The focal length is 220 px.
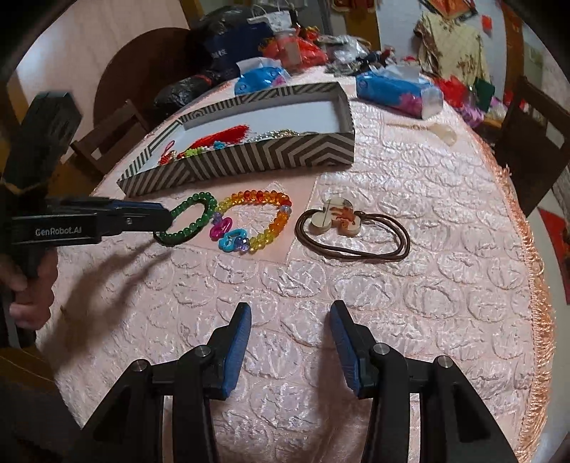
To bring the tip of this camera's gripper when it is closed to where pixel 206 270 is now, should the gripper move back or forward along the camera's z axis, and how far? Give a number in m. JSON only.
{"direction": "forward", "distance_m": 0.031}

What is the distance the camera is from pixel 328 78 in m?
0.442

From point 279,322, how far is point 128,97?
3.948ft

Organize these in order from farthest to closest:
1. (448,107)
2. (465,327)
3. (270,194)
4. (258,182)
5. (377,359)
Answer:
(448,107), (258,182), (270,194), (465,327), (377,359)

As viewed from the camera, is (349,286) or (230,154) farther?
(230,154)

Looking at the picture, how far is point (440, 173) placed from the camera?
16.9 cm

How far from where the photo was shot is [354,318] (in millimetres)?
118

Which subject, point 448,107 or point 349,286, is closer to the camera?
point 349,286

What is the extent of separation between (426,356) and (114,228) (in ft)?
0.685

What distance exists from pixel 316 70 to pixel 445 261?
733 mm

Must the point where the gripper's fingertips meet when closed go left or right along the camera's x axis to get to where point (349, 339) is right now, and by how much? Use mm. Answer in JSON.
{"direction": "right", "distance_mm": 25}

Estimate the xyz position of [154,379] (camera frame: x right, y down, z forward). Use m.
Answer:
(-0.049, 0.047, 0.061)

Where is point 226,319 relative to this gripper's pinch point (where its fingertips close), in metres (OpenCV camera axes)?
(-0.041, 0.006, 0.005)

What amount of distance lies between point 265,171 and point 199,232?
0.092 m

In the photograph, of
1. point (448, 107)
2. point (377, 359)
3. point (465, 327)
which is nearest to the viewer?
point (377, 359)

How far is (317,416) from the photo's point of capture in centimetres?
9.1

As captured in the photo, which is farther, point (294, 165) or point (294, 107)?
point (294, 107)

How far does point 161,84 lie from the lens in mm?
777

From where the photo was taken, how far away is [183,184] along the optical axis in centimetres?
24.2

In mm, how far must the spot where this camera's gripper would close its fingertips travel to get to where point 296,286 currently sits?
18

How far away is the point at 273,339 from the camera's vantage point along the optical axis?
0.121 m

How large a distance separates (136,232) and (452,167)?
1.190 ft

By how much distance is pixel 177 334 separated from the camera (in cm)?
13.4

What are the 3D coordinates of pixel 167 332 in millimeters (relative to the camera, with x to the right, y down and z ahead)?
(-87, 58, 136)

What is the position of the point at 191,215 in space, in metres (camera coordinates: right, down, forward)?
(-0.095, -0.038, 0.203)

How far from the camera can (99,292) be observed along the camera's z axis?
176 mm

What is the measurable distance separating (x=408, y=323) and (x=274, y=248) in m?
0.104
